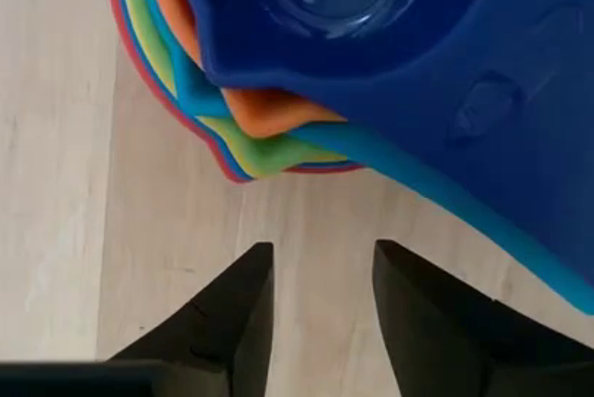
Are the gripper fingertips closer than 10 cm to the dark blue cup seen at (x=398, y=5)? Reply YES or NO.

YES

